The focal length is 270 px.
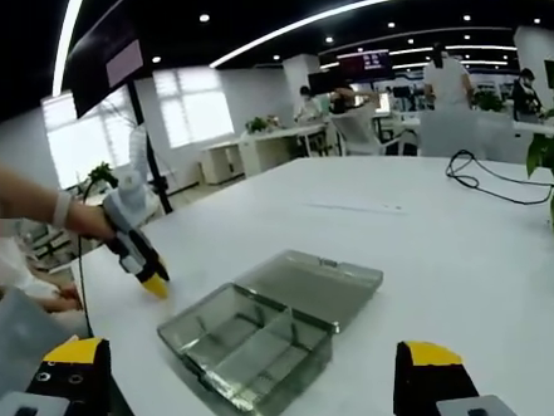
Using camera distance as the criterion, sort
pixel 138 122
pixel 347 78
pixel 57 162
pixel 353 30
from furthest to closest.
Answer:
pixel 353 30
pixel 57 162
pixel 347 78
pixel 138 122

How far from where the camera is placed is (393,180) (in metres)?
0.759

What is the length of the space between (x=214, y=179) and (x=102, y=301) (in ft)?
15.186

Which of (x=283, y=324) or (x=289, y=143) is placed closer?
(x=283, y=324)

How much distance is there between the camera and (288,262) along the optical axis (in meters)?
0.391

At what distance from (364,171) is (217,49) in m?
5.098

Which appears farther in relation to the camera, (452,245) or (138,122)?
(138,122)

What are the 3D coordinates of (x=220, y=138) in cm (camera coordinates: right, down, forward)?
(-117.3, -147.4, 541.2)

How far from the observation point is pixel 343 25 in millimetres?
4074

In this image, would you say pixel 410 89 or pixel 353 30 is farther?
pixel 410 89

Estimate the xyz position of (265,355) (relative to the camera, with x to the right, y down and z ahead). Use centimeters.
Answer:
(-1.0, 15.9, 25.7)

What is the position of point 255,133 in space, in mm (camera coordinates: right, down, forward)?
(-339, -1233, 4289)

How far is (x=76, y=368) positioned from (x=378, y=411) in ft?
0.736

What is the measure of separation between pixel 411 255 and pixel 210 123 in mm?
5429

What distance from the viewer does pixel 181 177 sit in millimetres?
4937

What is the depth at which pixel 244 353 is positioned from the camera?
26.3 centimetres

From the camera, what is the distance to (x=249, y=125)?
4.415 m

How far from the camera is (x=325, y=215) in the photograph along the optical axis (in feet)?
1.977

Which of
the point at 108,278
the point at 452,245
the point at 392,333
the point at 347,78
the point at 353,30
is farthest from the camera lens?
the point at 353,30

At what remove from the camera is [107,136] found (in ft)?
12.968

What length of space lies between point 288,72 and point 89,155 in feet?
14.712

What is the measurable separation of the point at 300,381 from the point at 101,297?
0.436 metres

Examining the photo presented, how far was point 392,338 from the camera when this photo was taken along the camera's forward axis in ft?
0.795
